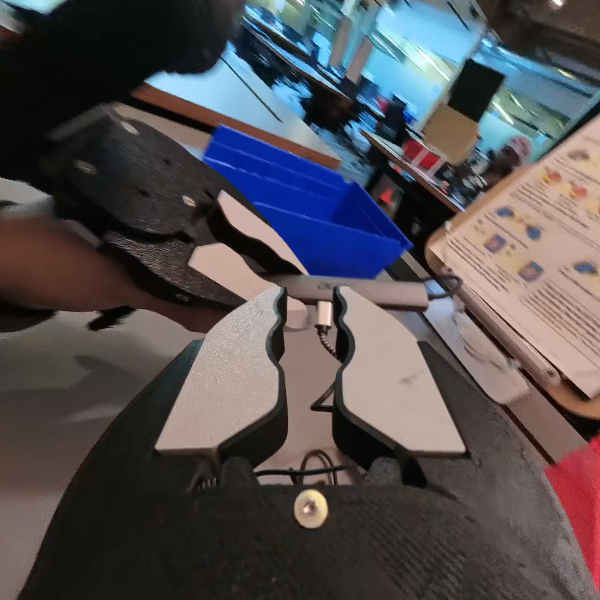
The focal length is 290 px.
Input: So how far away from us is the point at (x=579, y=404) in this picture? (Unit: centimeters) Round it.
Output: Depth: 35 centimeters.
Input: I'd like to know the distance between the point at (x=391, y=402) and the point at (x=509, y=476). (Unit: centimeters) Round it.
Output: roughly 3 centimeters
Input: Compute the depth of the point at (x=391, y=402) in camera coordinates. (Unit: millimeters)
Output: Close to 72 millimeters.
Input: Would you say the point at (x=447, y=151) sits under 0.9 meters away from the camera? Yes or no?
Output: no
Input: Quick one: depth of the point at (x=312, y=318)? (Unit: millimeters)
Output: 384 millimeters from the camera.
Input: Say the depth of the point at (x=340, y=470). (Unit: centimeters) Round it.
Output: 25 centimeters.
